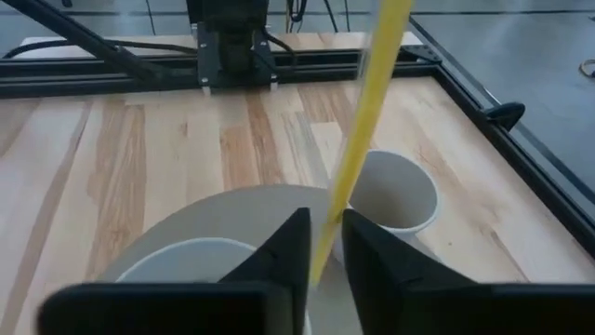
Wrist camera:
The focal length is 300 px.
Which of the two, the thin yellow stick near x=385, y=45 or the white cup near x=395, y=198, is closer to the fingers of the gripper?
thin yellow stick

